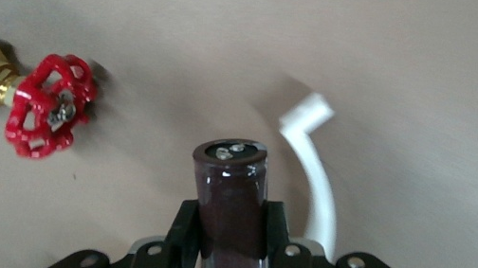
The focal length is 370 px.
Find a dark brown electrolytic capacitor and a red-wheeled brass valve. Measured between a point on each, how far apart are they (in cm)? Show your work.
Dark brown electrolytic capacitor: at (231, 217), depth ≈ 14.0 cm
Red-wheeled brass valve: at (44, 104), depth ≈ 15.6 cm
Gap across the image ≈ 9.2 cm
Depth gap = 15.6 - 14.0 = 1.6 cm
Straight-line distance = √(gap across the image² + depth gap²) = √(9.2² + 1.6²) = 9.3 cm
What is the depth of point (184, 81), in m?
0.199
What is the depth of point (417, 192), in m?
0.212
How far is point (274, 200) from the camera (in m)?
0.210
